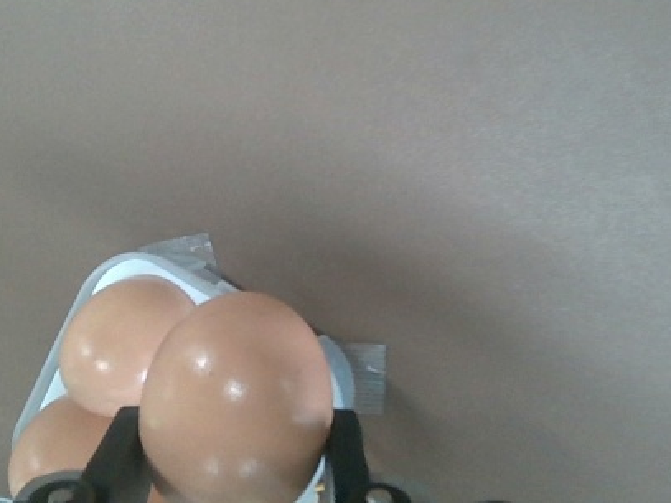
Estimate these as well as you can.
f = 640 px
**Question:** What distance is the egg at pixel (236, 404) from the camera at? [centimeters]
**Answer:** Somewhere near 13.5 centimeters.

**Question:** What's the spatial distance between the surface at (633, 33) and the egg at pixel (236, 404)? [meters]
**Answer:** Around 0.173 meters, point to point.

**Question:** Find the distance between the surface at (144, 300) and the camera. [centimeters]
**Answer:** Somewhere near 20.0 centimeters.

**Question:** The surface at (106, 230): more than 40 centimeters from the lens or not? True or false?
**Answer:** False.

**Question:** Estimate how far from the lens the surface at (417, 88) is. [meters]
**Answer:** The surface at (417, 88) sits about 0.224 meters away.

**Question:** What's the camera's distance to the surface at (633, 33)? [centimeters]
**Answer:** The surface at (633, 33) sits about 21.0 centimeters away.

